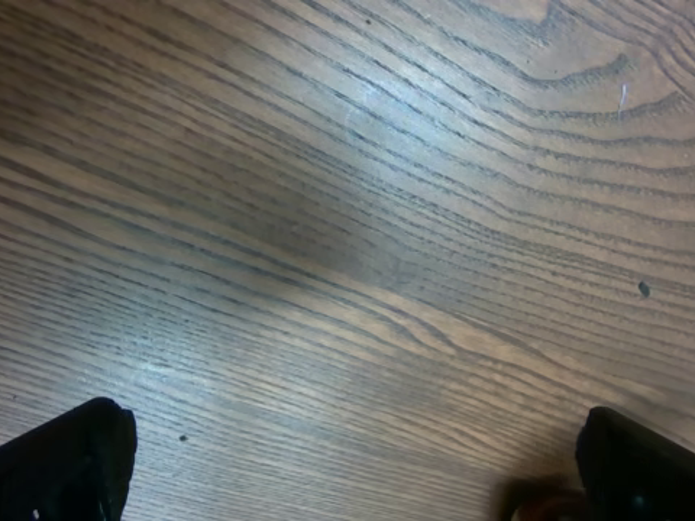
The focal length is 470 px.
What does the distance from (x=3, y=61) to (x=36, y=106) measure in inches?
0.59

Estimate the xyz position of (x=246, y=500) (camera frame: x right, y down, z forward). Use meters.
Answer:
(-0.048, 0.114, 0.223)

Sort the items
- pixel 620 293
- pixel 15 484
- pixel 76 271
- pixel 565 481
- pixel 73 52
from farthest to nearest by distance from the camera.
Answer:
pixel 565 481, pixel 620 293, pixel 76 271, pixel 73 52, pixel 15 484

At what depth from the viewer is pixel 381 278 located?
0.193 metres

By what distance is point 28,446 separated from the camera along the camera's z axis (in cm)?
7.2

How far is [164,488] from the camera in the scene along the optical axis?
21.3 cm

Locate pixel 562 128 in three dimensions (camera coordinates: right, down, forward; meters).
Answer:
(0.085, -0.052, 0.183)

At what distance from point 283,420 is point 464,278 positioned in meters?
0.102

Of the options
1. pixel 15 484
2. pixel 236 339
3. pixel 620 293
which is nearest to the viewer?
pixel 15 484

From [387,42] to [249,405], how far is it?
0.511ft

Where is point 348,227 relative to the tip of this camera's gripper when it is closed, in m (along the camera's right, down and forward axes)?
(0.000, -0.047, 0.088)

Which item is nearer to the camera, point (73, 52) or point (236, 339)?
point (73, 52)

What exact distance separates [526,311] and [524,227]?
0.040m

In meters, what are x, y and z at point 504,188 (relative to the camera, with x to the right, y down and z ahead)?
(0.063, -0.029, 0.189)

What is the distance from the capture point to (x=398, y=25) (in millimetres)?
161

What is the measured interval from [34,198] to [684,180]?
25.7cm

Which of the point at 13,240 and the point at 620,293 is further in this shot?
the point at 620,293

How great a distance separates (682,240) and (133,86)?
23.6 centimetres

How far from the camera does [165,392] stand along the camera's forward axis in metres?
0.196

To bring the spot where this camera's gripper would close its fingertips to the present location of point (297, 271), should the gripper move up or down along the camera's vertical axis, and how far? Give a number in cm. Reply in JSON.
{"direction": "up", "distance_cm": 3.0}

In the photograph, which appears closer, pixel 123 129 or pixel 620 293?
pixel 123 129

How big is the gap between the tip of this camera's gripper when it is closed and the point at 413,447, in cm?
14.9

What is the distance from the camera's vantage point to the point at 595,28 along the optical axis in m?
0.172

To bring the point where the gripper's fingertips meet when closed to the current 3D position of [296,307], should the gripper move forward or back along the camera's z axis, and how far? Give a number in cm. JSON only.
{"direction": "forward", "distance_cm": 9.7}

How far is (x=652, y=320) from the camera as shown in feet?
0.738

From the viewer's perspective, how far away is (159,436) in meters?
0.203

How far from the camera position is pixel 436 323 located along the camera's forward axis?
20.5cm
